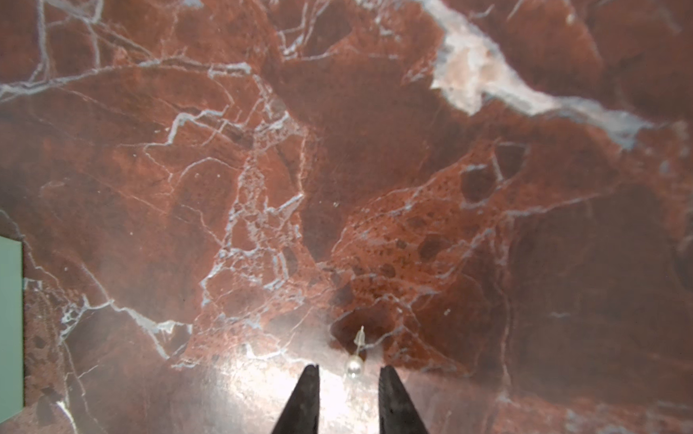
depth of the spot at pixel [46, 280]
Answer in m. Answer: Maybe 0.136 m.
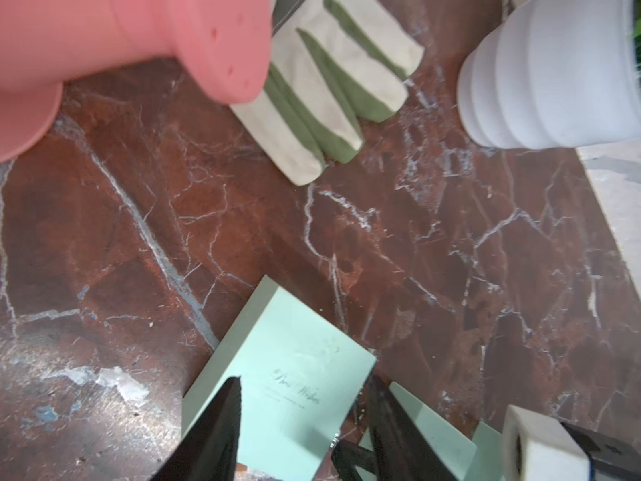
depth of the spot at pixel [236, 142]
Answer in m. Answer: Maybe 0.176 m.
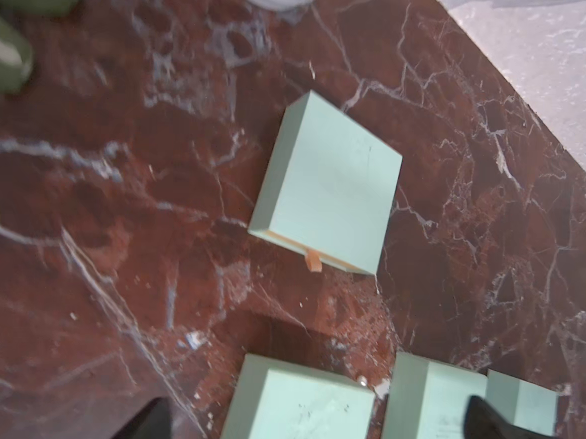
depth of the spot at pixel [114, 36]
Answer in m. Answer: Maybe 0.202 m.
